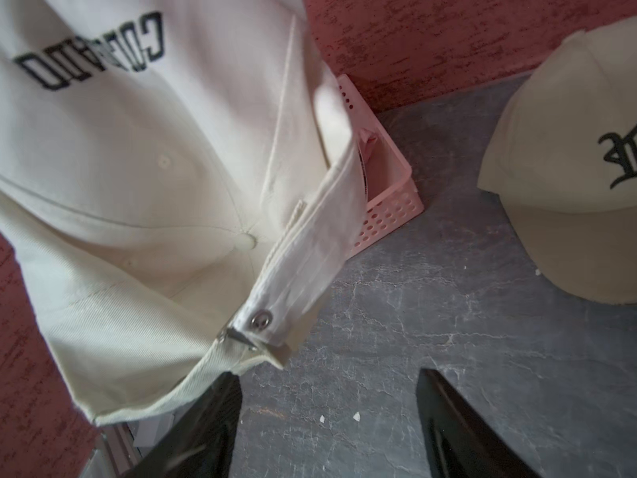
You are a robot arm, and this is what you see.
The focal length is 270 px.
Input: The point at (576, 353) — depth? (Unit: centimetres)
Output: Looks like 22.3cm.
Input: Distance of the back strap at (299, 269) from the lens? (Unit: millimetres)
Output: Depth: 103mm.
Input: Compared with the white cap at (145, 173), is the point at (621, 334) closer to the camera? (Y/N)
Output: N
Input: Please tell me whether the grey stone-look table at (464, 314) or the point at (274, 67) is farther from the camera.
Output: Farther: the grey stone-look table at (464, 314)
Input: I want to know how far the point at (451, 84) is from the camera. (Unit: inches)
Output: 18.2in from the camera.
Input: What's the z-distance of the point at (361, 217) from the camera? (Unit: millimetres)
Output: 123mm or so.
